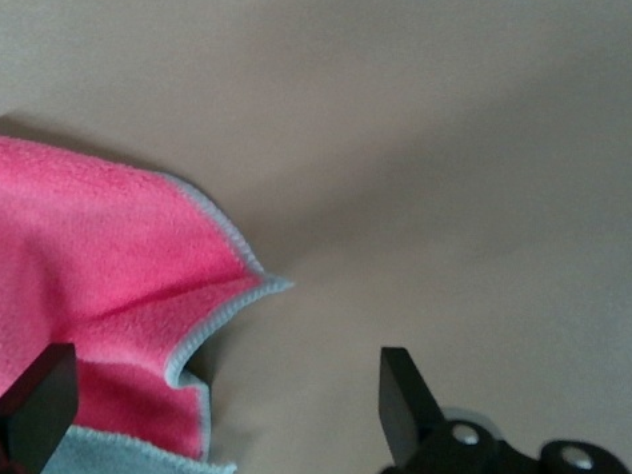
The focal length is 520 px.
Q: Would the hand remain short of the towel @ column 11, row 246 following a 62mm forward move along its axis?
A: no
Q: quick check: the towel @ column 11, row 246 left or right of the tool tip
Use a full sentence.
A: In this image, the towel @ column 11, row 246 sits on the gripper's left.
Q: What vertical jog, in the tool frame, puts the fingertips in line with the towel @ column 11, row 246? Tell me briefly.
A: You'd move 26mm up.
